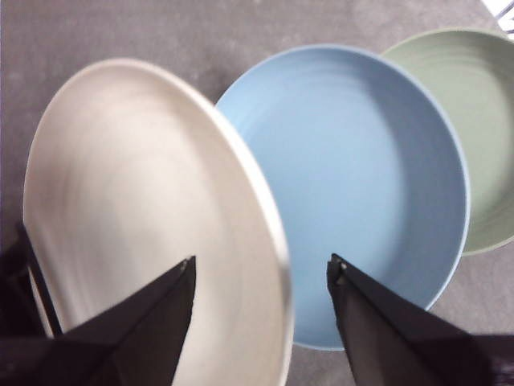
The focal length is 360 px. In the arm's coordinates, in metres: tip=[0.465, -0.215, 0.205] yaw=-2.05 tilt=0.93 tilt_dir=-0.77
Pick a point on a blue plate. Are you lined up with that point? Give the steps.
Blue plate: pixel (356, 149)
Spot straight below the gripper: (229, 308)
Offset right in the picture ≈ 0.085 m
Offset up in the picture ≈ 0.112 m
Picture right, in the arm's axes = (cos(yaw), sin(yaw)) = (cos(-2.05), sin(-2.05)) = (-0.461, -0.887)
Picture up, in the arm's axes = (-sin(yaw), cos(yaw)) = (0.887, -0.461)
Move = offset right × picture right + offset up × picture up = 0.085 × (-0.461, -0.887) + 0.112 × (0.887, -0.461) = (0.060, -0.127) m
Target = tip + move = (0.465, -0.215) + (0.060, -0.127) = (0.525, -0.342) m
Length of the move = √(0.060² + (-0.127)²) = 0.140 m
Lined up (within 0.02 m)? 0.140 ≥ 0.02, so no
